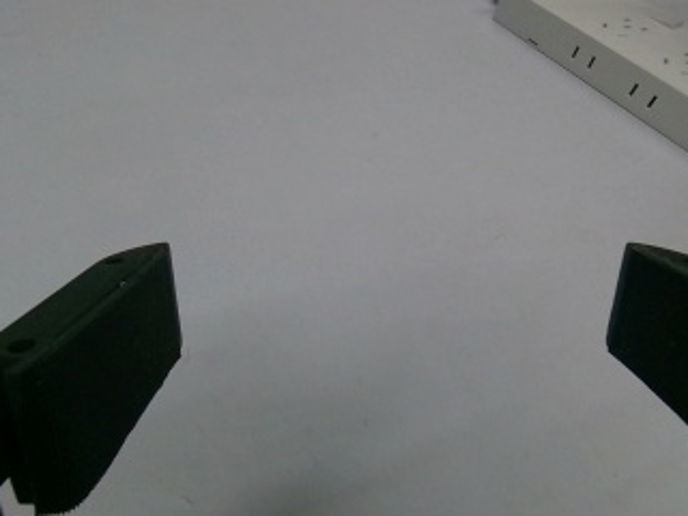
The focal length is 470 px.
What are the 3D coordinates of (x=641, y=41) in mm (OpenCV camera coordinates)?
(179, -130, 271)

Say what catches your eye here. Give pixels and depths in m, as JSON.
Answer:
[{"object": "power strip", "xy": [682, 91], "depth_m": 0.242}]

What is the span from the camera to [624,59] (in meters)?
0.259

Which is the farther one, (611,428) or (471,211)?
(471,211)

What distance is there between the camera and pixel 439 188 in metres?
0.209

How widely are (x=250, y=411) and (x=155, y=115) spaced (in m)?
0.149

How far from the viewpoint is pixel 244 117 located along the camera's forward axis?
8.84 inches

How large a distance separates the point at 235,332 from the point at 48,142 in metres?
0.123

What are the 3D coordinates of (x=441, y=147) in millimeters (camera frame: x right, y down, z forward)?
(48, -54, 227)

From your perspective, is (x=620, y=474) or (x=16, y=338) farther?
(x=620, y=474)

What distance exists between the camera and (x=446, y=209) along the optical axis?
0.202 metres

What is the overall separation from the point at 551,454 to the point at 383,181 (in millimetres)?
125

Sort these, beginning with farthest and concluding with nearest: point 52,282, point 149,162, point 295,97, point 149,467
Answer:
point 295,97 → point 149,162 → point 52,282 → point 149,467

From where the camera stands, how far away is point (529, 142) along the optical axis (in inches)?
9.36

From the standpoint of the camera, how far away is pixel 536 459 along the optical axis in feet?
0.462

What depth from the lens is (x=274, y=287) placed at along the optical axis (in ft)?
0.554

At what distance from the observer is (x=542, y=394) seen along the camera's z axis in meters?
0.154

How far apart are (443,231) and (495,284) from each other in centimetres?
3.1
